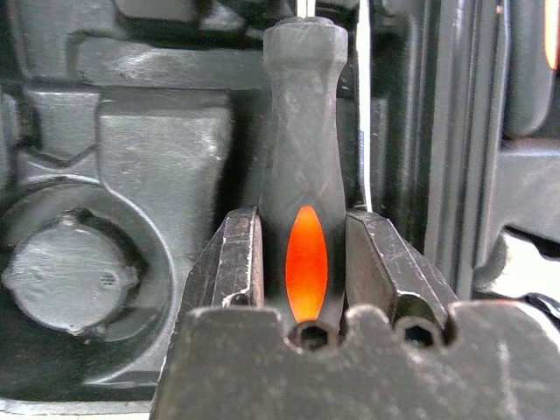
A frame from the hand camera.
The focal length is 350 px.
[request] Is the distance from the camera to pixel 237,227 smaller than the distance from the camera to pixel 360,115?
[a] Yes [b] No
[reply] a
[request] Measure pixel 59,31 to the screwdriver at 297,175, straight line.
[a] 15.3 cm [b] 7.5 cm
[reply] b
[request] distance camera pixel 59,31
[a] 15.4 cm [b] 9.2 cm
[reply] b
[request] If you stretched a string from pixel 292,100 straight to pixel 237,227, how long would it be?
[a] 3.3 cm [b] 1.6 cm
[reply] a
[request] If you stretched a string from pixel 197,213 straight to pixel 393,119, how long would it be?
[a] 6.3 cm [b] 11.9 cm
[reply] a
